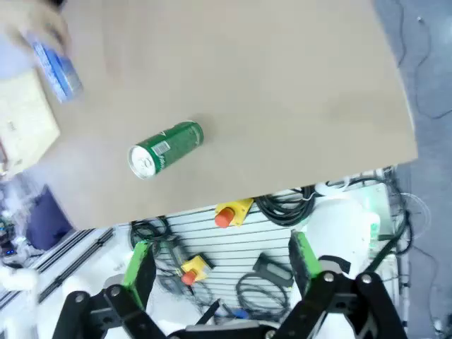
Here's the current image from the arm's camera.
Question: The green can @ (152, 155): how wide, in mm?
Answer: Roughly 46 mm.

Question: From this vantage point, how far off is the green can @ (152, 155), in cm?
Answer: That's 33.3 cm.

